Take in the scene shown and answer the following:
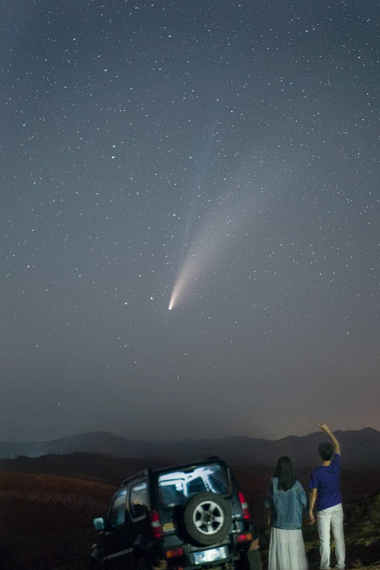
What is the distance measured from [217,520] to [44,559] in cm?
1371

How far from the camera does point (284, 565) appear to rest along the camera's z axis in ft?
27.1

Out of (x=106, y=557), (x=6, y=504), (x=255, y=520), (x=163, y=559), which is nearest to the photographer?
(x=163, y=559)

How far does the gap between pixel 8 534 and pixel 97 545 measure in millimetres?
18684

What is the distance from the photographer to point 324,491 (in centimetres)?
811

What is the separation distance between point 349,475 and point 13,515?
40.3 metres

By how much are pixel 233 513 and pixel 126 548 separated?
1668 millimetres

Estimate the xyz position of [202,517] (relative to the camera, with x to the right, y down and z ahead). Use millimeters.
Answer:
(161, 2897, 7713)

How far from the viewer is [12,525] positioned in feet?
93.1

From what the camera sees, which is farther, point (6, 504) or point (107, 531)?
point (6, 504)

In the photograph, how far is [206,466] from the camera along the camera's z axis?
8.31 meters

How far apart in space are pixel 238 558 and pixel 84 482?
31.3 m

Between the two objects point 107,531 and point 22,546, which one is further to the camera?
point 22,546

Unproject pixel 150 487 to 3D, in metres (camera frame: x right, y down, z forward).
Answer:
(-0.50, 2.60, 7.95)

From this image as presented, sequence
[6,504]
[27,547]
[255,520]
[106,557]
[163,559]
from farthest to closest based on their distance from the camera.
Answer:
[6,504], [27,547], [255,520], [106,557], [163,559]

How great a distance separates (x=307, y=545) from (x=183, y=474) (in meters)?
5.87

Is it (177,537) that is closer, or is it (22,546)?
(177,537)

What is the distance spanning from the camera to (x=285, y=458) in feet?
26.8

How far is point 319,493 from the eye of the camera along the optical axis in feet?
26.8

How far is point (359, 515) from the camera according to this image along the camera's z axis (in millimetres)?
14549

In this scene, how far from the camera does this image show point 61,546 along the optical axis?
21.3 metres

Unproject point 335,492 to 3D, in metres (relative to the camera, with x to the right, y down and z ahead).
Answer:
(1.91, 2.72, 8.13)

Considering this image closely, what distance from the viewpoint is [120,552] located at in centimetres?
882
